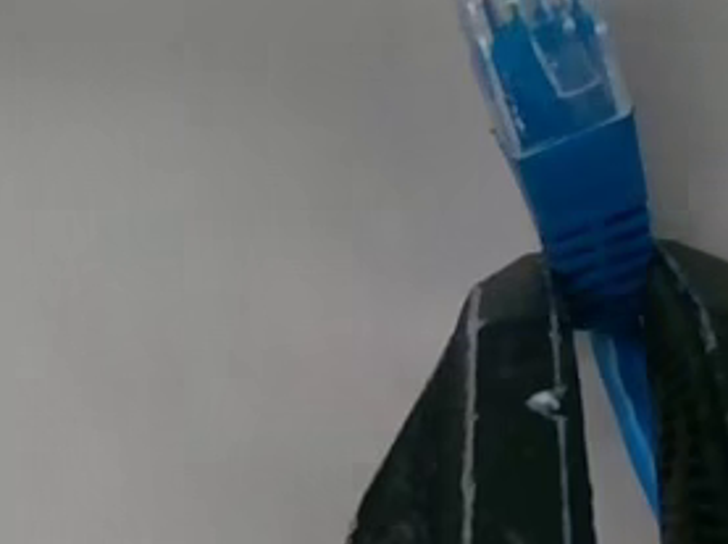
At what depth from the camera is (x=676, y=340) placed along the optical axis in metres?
0.076

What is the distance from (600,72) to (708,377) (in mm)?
27

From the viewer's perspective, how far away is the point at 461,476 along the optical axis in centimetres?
6.7

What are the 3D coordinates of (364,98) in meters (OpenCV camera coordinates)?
(0.000, -0.017, 0.102)

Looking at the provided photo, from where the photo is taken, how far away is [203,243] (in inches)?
4.37

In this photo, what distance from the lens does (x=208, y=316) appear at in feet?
0.369

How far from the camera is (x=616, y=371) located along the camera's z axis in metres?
0.091

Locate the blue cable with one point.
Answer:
(582,185)

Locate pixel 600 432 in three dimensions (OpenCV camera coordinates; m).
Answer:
(0.022, 0.015, 0.097)

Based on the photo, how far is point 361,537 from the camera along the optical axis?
6.8cm

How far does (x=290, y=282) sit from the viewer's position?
10.9 centimetres

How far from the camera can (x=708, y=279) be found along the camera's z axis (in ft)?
0.262

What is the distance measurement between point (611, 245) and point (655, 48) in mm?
22
